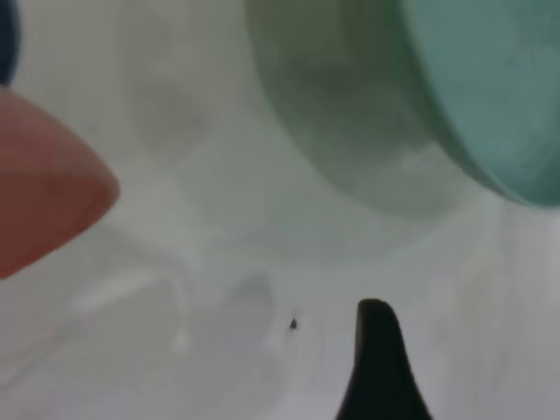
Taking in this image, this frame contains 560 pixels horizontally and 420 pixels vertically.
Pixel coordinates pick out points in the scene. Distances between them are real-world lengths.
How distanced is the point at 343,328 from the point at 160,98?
0.142 metres

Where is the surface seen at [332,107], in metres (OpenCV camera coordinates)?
(0.025, -0.058, 0.286)

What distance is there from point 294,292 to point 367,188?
7.3 cm

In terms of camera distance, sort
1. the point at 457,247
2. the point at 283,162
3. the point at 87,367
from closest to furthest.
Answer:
the point at 87,367, the point at 283,162, the point at 457,247

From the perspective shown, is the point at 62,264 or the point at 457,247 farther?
the point at 457,247

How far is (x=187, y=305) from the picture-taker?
234mm

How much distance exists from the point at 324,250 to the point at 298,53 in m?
0.103

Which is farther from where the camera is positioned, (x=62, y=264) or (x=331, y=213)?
(x=331, y=213)

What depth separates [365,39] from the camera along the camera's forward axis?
0.301 metres

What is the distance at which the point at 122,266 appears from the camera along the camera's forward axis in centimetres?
22.2

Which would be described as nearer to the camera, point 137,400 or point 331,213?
point 137,400

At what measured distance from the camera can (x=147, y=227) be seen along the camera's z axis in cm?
22.9

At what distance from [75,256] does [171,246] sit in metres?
0.039

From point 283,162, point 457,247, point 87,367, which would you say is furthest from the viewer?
point 457,247

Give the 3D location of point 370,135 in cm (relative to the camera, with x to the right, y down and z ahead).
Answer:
(4.7, -4.5, 29.6)

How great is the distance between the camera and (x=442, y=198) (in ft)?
1.042

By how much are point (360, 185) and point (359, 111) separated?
42 mm

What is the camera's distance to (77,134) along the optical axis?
0.219m

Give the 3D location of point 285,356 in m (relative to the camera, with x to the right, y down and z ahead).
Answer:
(0.000, 0.066, 0.254)

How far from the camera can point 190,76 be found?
0.810 ft

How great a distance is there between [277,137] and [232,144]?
0.083 ft

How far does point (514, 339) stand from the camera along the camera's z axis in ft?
1.103

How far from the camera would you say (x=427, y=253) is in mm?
307
